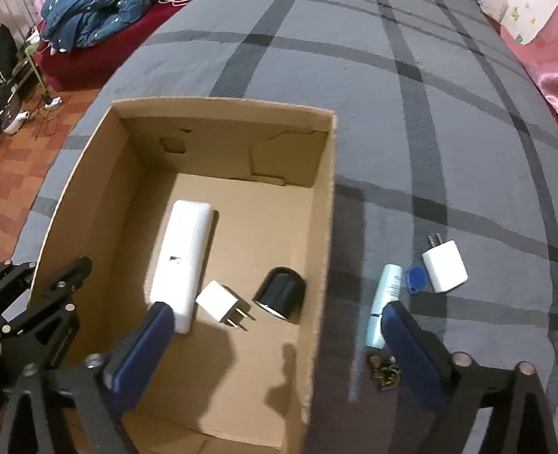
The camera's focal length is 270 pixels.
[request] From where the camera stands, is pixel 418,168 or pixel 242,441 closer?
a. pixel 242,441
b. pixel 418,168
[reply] a
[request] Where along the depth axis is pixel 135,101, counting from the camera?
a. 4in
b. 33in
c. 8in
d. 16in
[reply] c
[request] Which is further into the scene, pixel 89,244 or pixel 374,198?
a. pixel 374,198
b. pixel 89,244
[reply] a
